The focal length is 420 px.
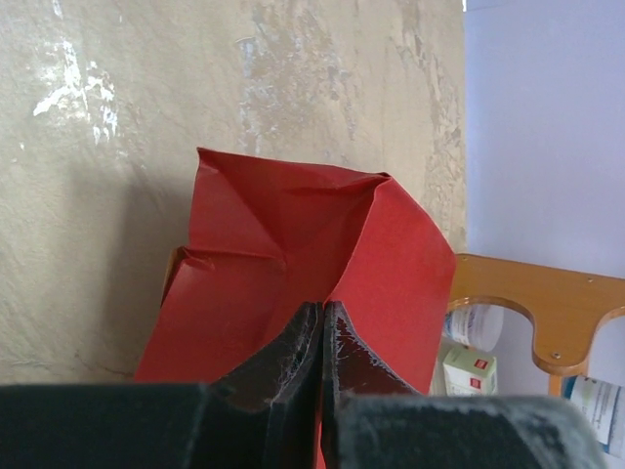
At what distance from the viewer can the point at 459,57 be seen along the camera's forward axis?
0.469 m

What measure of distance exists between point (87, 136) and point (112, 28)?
0.052 metres

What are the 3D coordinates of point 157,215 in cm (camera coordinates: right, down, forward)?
(-8.2, -1.0, 23.3)

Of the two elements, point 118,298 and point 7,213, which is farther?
point 118,298

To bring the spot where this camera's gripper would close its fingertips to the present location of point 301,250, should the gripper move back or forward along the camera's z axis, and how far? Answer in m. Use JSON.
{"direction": "forward", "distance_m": 0.027}

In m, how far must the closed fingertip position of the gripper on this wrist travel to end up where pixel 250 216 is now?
0.059

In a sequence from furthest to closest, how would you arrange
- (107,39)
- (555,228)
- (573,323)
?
(555,228) → (573,323) → (107,39)

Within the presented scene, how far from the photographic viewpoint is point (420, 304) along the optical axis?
210 mm

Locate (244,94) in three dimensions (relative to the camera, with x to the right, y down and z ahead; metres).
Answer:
(-0.041, -0.086, 0.263)

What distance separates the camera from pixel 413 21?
392 millimetres

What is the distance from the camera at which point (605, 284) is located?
392 millimetres

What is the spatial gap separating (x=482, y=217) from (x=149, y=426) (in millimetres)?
561

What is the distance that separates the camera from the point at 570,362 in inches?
12.56

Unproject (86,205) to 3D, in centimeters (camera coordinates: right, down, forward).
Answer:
(-10.6, -1.4, 20.6)

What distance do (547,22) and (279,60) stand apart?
1.095 ft

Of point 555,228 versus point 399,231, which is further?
point 555,228

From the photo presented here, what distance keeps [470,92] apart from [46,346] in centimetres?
48.6

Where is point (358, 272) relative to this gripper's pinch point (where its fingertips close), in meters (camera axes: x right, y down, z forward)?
(0.014, -0.011, 0.015)

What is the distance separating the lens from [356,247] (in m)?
0.160

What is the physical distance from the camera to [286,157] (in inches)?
11.58

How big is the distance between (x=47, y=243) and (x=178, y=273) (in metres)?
0.064

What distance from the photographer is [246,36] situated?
25.9cm

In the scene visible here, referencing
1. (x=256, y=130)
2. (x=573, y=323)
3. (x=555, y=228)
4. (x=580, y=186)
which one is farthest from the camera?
(x=555, y=228)

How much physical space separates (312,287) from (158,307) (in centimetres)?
11.5

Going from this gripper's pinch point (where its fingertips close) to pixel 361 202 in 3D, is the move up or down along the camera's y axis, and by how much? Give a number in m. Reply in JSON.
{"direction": "up", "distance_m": 0.038}

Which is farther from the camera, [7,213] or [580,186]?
[580,186]

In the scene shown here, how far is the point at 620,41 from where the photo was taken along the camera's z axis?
1.294 feet
